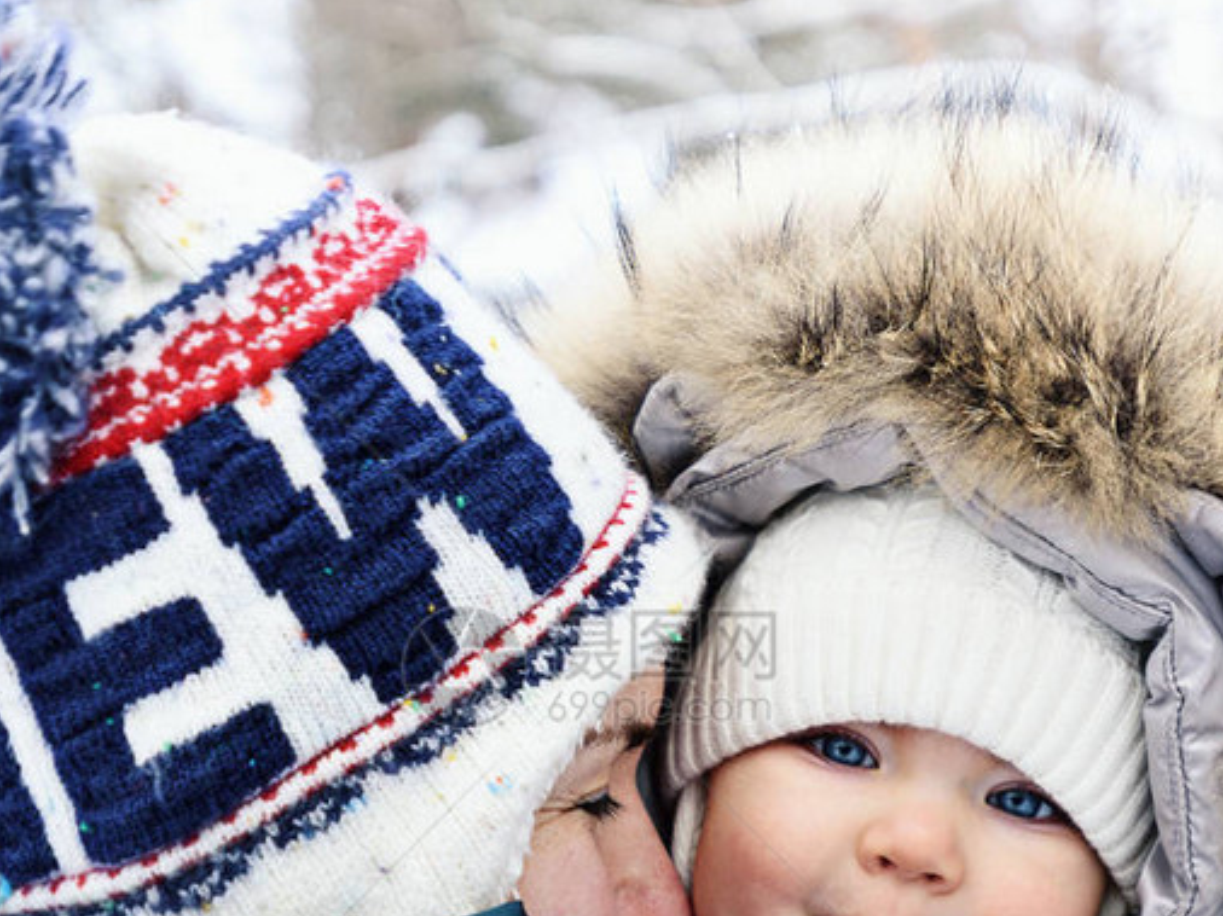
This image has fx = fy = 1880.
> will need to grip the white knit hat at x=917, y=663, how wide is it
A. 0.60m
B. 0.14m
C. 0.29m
B
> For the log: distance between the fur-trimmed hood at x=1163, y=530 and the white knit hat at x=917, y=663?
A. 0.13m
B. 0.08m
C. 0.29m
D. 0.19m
B
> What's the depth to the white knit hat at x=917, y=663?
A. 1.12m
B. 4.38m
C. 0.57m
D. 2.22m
C
